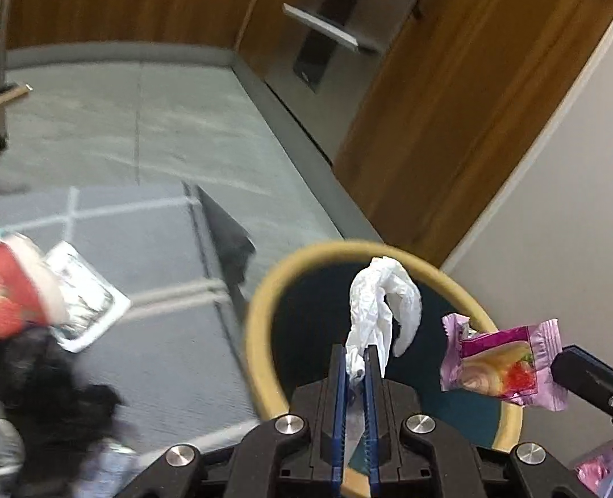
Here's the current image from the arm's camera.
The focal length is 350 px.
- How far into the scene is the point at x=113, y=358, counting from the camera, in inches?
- It's about 8.5 in away.
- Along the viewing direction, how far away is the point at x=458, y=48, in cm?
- The point at x=458, y=48 sits about 46.9 cm away.
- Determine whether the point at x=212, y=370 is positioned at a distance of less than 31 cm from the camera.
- Yes
